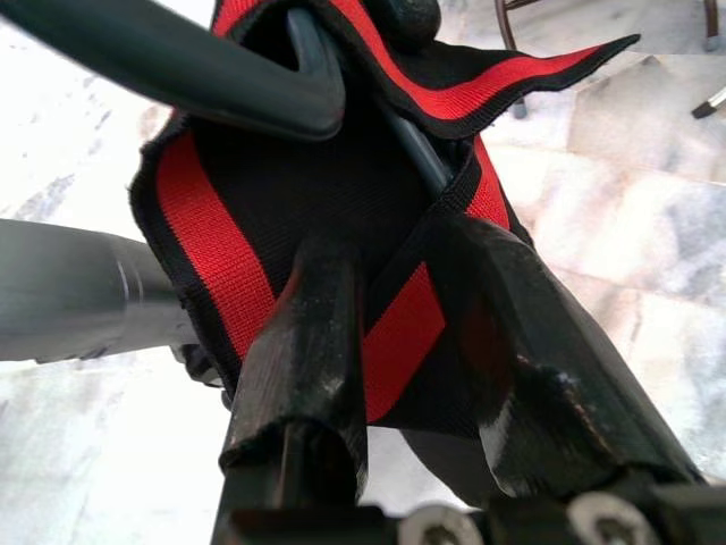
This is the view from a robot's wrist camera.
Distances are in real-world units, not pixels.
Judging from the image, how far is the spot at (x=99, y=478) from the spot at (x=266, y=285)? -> Estimated: 37.1 inches.
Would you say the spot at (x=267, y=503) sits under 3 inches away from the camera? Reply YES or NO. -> YES
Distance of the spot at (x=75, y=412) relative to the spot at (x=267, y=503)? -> I'd say 39.8 inches.
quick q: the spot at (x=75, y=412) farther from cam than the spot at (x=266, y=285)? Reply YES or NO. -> YES
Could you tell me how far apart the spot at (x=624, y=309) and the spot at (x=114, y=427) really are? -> I get 37.7 inches.
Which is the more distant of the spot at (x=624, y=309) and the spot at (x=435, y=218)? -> That's the spot at (x=624, y=309).
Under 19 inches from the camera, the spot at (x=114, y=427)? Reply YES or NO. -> NO
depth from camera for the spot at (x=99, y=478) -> About 32.6 inches.
